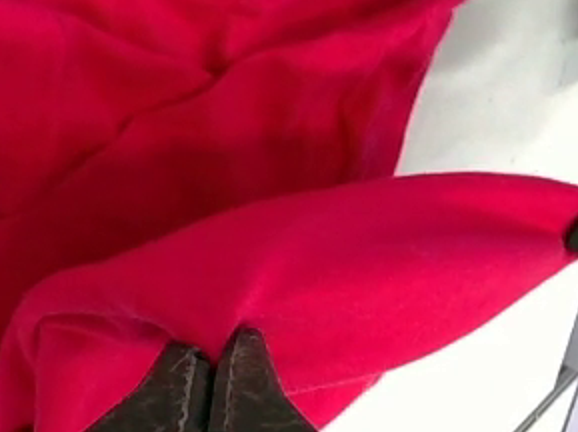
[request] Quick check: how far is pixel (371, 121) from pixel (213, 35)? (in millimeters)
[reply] Approximately 88 mm.
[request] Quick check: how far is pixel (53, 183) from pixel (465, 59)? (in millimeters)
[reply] Approximately 241 mm.
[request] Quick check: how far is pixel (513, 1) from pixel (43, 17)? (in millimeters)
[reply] Approximately 289 mm.
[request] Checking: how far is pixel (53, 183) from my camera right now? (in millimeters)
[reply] Approximately 211 mm.
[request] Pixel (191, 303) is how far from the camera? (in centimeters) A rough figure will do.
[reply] Approximately 14 cm.
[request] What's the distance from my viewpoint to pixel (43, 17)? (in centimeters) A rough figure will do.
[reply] Approximately 18 cm.
